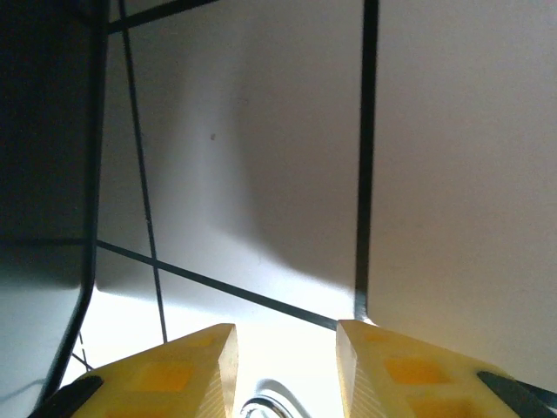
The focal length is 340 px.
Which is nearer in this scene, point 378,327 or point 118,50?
point 378,327

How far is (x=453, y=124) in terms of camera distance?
7.5cm

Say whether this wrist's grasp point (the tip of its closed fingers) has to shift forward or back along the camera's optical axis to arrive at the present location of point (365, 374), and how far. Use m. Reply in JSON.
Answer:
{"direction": "back", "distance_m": 0.029}

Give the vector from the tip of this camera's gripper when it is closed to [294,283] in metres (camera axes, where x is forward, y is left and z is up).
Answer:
(0.019, -0.003, 0.011)

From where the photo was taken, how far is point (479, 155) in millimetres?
74

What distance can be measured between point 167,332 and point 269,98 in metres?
0.123

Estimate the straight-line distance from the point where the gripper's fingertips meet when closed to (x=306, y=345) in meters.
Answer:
0.026

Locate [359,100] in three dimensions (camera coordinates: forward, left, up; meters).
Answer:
(0.086, -0.021, 0.028)

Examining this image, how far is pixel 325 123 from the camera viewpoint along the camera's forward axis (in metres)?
0.093

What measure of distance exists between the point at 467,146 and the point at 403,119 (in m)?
0.015

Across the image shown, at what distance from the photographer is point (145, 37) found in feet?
0.417

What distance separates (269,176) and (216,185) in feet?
0.080

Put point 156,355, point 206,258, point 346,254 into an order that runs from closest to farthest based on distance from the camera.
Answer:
1. point 156,355
2. point 346,254
3. point 206,258

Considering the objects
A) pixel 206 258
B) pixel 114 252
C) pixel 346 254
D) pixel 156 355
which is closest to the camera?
pixel 156 355

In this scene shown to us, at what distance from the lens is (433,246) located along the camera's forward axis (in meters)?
0.084

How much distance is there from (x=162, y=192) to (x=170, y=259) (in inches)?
1.16

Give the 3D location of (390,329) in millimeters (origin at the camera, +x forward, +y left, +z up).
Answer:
(96, -31, -33)

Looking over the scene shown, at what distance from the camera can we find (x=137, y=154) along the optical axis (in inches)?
5.81

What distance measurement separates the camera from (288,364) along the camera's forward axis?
0.122m

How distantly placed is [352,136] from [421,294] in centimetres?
4.5

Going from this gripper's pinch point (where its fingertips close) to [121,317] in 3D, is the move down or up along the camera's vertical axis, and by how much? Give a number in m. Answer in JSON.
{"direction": "down", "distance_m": 0.024}

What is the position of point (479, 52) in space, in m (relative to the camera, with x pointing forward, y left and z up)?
(0.070, -0.041, 0.033)

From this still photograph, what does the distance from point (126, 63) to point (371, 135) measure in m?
0.107

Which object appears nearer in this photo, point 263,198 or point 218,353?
point 218,353

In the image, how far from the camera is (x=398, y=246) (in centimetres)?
8.9

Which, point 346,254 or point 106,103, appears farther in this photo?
point 106,103

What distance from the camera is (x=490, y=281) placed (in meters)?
0.078
